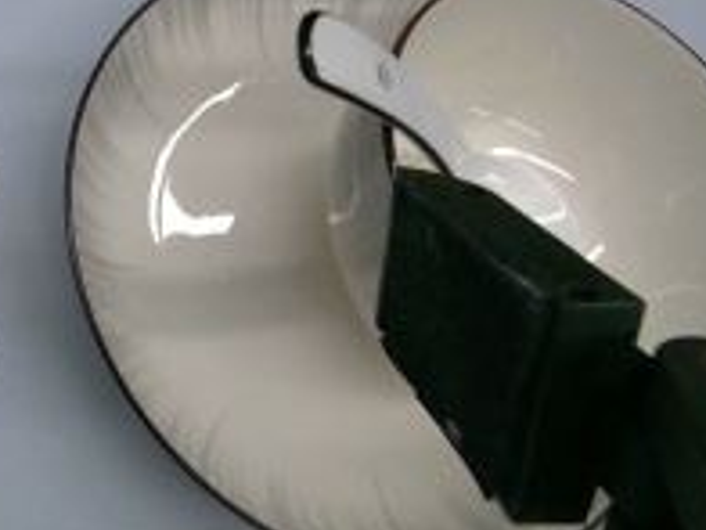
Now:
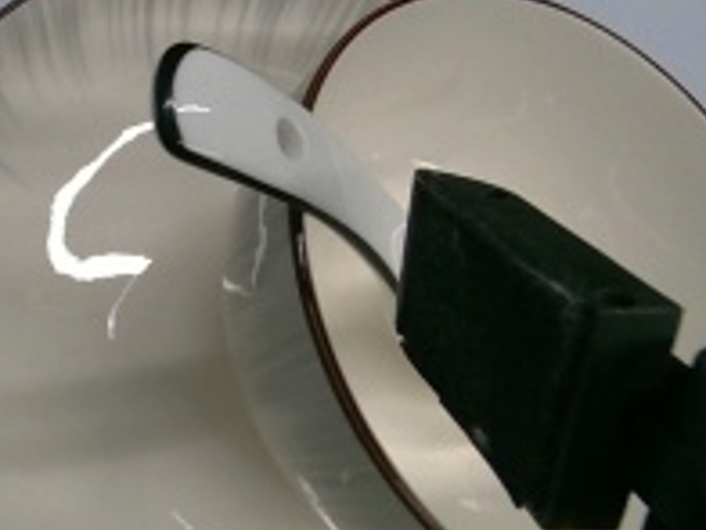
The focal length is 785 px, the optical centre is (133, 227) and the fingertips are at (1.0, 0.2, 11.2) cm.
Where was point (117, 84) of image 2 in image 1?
[234, 53]
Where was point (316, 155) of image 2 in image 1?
[403, 89]
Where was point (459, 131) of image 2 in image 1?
[507, 84]
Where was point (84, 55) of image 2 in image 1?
[210, 31]
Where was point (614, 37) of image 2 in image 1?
[636, 11]
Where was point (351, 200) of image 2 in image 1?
[429, 126]
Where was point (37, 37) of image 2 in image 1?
[179, 17]
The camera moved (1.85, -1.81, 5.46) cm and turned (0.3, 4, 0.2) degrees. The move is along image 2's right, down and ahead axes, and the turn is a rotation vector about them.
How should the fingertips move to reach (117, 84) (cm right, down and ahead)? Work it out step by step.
Match in image 1: (234, 53)
Lens distortion: small
Corrected for the turn = (234, 53) rotated by (-0.3, -4, -0.2) degrees = (178, 58)
Shift in x = 178 - 117 = 61 px
Pixels from centre = 178 - 133 = 45 px
Depth = (focal length * move right - pixels from centre * move ahead) / shift = (785 * 1.85 - 45 * 5.46) / 61 = (1452.25 - 245.7) / 61 = 1206.55 / 61 = 19.8 cm
Right of the camera = (x - centre x) * depth / focal length = (117 - 133) * 19.8 / 785 = -0.4 cm
Down from the camera = (y - centre y) * depth / focal length = (84 - 227) * 19.8 / 785 = -3.6 cm
Offset = (right, down, depth) - fingertips = (-0.4, -3.6, 19.8) - (1.0, 0.2, 11.2) = (-1.4, -3.8, 8.6) cm
Between the fingers? no
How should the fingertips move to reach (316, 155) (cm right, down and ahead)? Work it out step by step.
Match in image 1: (403, 89)
Lens distortion: small
Corrected for the turn = (403, 89) rotated by (-0.3, -4, -0.2) degrees = (342, 95)
Shift in y = 95 - 155 = -60 px
Pixels from centre = 95 - 227 = -132 px
Depth = (focal length * move down - pixels from centre * move ahead) / shift = (785 * (-1.81) - (-132) * 5.46) / (-60) = (-1420.85 - (-720.72)) / (-60) = -700.13 / (-60) = 11.7 cm
Right of the camera = (x - centre x) * depth / focal length = (316 - 133) * 11.7 / 785 = 2.7 cm
Down from the camera = (y - centre y) * depth / focal length = (155 - 227) * 11.7 / 785 = -1.1 cm
Offset = (right, down, depth) - fingertips = (2.7, -1.1, 11.7) - (1.0, 0.2, 11.2) = (1.7, -1.3, 0.5) cm
Between the fingers? maybe
